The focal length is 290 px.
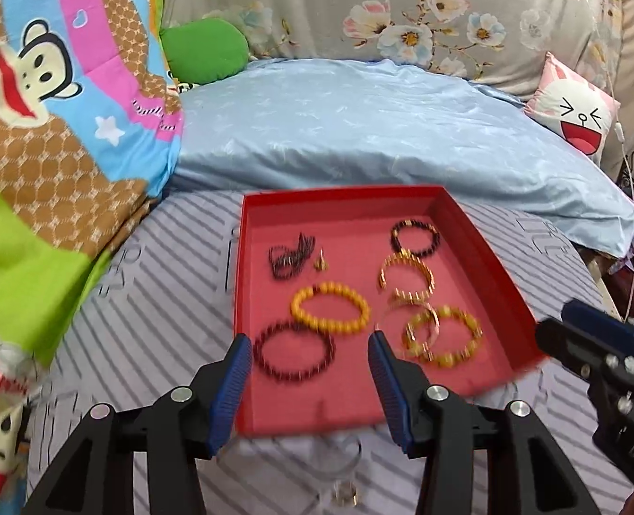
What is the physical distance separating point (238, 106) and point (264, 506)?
0.684m

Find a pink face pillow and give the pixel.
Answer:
[577,106]

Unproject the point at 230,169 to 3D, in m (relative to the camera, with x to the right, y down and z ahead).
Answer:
(-0.135, -0.138, 0.427)

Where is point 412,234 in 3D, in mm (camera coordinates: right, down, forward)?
(115, -27, 336)

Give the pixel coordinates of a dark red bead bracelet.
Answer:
[294, 351]

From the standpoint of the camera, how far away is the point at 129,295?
0.864 feet

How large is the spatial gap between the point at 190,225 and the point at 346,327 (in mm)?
235

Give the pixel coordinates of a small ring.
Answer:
(344, 494)

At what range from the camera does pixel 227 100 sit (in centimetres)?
61.6

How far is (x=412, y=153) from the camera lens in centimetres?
42.6

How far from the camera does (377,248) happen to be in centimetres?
31.9

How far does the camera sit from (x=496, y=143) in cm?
51.6

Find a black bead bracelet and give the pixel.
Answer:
(415, 237)

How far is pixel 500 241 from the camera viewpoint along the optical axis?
0.335 meters

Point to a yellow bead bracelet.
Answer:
(330, 308)

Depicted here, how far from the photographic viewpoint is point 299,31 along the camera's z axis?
0.853m

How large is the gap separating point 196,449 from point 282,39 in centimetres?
121.3

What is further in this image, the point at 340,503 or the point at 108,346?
the point at 108,346

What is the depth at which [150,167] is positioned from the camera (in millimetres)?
377

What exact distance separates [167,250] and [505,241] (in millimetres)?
435

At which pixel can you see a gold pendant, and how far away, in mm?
[320,265], 296 mm

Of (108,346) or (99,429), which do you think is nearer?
(99,429)

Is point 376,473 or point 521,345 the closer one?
point 376,473
